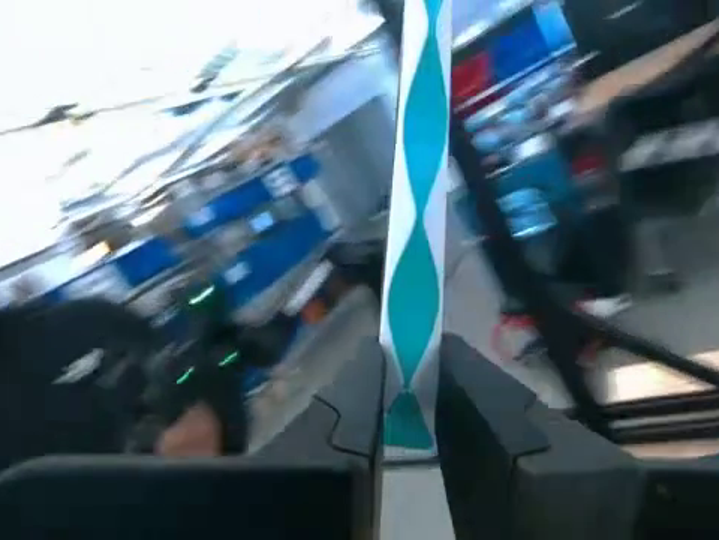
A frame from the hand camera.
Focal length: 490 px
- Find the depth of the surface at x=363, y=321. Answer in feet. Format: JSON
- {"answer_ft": 14.5}
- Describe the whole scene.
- A dark gripper holds a long, narrow patterned object upright in the middle of the view. Behind it is a tilted, motion-blurred indoor space with cluttered shelves or bins and a very bright area at the upper left. Dark shapes and small glowing green lights appear at the lower left.
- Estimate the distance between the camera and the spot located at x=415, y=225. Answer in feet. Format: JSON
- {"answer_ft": 0.3}
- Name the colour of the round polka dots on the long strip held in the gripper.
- The strip held in the gripper has a wavy, pinched band pattern rather than polka dots.
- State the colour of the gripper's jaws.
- Black or dark grey
